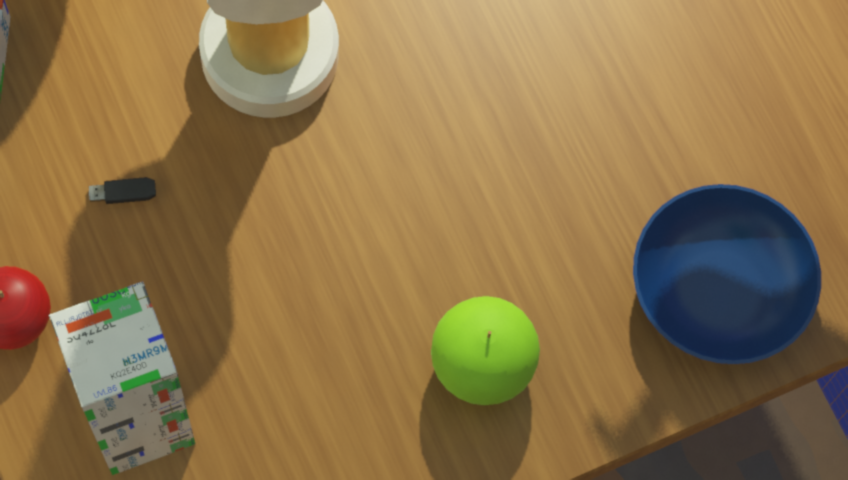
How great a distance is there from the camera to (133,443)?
1486 millimetres

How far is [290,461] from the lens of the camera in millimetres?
1553

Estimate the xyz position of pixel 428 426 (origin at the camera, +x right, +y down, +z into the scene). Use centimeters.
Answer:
(0.3, 14.0, 156.7)

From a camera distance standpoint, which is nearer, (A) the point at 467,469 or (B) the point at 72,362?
(B) the point at 72,362

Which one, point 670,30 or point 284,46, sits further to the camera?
point 670,30

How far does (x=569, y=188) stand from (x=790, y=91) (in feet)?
0.654

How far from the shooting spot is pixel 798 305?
158.9 cm

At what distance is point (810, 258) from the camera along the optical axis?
159.0cm

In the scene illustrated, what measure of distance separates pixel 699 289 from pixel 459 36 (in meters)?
0.281

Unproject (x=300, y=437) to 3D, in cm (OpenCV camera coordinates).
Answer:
(-9.2, 14.8, 156.0)

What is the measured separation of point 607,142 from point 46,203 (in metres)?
0.442

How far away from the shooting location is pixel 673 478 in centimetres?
236.2

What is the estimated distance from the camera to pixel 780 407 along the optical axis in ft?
7.857

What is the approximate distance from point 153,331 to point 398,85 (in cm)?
37.2

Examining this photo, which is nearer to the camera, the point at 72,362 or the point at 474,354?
the point at 72,362

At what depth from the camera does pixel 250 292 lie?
62.83 inches

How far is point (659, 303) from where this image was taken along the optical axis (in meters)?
1.594
